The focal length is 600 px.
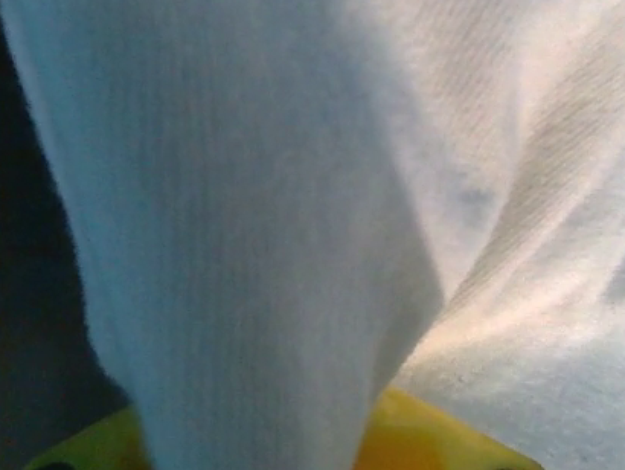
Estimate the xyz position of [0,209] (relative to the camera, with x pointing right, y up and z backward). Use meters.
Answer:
(-0.116, 0.009, -0.213)

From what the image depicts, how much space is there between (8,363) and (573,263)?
0.696ft

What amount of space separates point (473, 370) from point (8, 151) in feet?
0.593

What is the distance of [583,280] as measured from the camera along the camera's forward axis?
202 mm

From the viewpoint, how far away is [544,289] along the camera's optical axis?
200mm

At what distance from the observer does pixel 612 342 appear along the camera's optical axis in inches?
8.21

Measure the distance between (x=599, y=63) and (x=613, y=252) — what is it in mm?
63

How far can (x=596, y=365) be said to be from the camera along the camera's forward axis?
0.208 m

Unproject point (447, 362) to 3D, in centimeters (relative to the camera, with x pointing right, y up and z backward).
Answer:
(4.3, -4.0, -19.7)

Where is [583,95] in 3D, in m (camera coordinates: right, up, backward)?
(0.079, 0.041, -0.175)

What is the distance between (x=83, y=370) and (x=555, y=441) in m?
0.194

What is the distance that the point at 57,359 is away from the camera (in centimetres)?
25.3

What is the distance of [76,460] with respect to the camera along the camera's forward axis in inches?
2.55

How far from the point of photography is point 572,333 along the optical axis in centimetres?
20.7

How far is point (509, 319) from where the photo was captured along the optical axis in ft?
0.658

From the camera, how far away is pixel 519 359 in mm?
205
